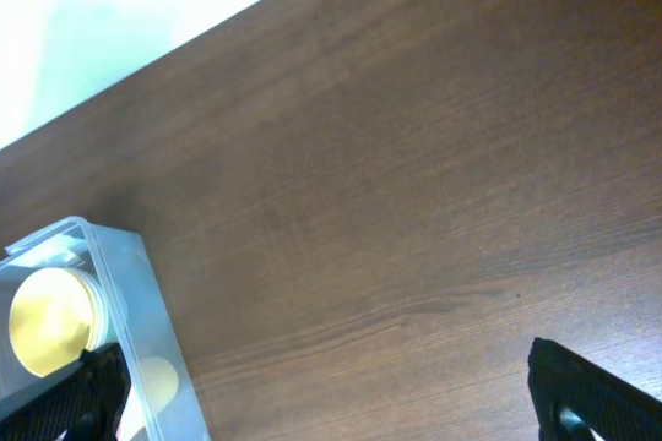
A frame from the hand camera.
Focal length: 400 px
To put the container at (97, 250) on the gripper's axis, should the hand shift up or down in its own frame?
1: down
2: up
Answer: 1
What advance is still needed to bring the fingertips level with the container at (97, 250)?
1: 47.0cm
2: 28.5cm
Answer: 2
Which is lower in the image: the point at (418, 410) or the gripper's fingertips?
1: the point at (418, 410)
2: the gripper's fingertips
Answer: 1
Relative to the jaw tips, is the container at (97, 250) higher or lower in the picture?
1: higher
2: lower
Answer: 1
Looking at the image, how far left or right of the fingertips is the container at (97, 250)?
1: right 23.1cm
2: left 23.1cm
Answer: 2
